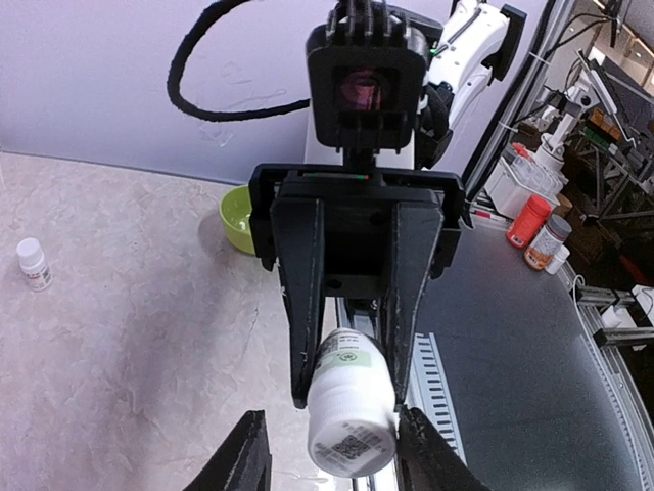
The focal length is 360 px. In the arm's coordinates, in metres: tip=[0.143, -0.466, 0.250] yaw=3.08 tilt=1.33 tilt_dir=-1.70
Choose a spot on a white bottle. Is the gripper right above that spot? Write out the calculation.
White bottle: at (351, 401)
Going straight down, the gripper lands at: (332, 424)
Gap right in the image ≈ 0.003 m
Gap up in the image ≈ 0.003 m
Image right, in the arm's axes = (cos(yaw), sin(yaw)) = (cos(3.08), sin(3.08)) = (-0.998, 0.062)
Image up, in the arm's axes = (-sin(yaw), cos(yaw)) = (-0.062, -0.998)
Move = gap right × image right + gap up × image up = 0.003 × (-0.998, 0.062) + 0.003 × (-0.062, -0.998) = (-0.003, -0.003) m
Goal = tip + move = (0.143, -0.466) + (-0.003, -0.003) = (0.140, -0.469) m
Distance to move = √((-0.003)² + (-0.003)²) = 0.004 m
Lined up (within 0.02 m)? 0.004 < 0.02, so yes
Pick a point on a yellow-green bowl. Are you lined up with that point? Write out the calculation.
Yellow-green bowl: at (235, 205)
Going straight down, the gripper lands at: (332, 424)
Gap right in the image ≈ -0.077 m
Gap up in the image ≈ 0.368 m
Image right, in the arm's axes = (cos(yaw), sin(yaw)) = (cos(3.08), sin(3.08)) = (-0.998, 0.062)
Image up, in the arm's axes = (-sin(yaw), cos(yaw)) = (-0.062, -0.998)
Move = gap right × image right + gap up × image up = -0.077 × (-0.998, 0.062) + 0.368 × (-0.062, -0.998) = (0.054, -0.372) m
Goal = tip + move = (0.143, -0.466) + (0.054, -0.372) = (0.197, -0.838) m
Distance to move = √(0.054² + (-0.372)²) = 0.376 m
Lined up (within 0.02 m)? 0.376 ≥ 0.02, so no
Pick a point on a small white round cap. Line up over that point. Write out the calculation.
Small white round cap: at (31, 253)
Going straight down, the gripper lands at: (332, 424)
Gap right in the image ≈ -0.283 m
Gap up in the image ≈ 0.184 m
Image right, in the arm's axes = (cos(yaw), sin(yaw)) = (cos(3.08), sin(3.08)) = (-0.998, 0.062)
Image up, in the arm's axes = (-sin(yaw), cos(yaw)) = (-0.062, -0.998)
Move = gap right × image right + gap up × image up = -0.283 × (-0.998, 0.062) + 0.184 × (-0.062, -0.998) = (0.271, -0.201) m
Goal = tip + move = (0.143, -0.466) + (0.271, -0.201) = (0.414, -0.667) m
Distance to move = √(0.271² + (-0.201)²) = 0.337 m
Lined up before the move (within 0.02 m)? 0.337 ≥ 0.02, so no
